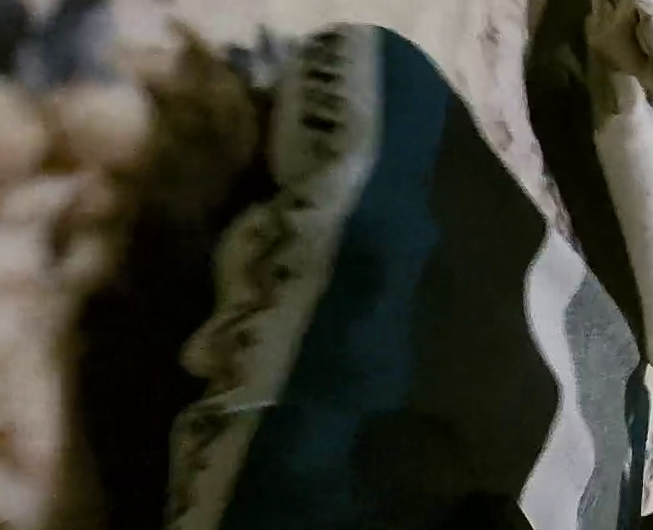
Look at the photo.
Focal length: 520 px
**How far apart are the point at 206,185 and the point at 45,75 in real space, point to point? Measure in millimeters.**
Roughly 47 mm.

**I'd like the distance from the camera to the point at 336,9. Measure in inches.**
Depth: 6.5 in.

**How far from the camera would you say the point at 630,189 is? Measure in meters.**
0.296 m, roughly.

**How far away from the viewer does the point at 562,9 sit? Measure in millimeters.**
The camera is 357 mm from the point at 562,9.

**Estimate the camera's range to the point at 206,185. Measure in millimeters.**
It's roughly 119 mm from the lens.

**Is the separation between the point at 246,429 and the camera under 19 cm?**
Yes.

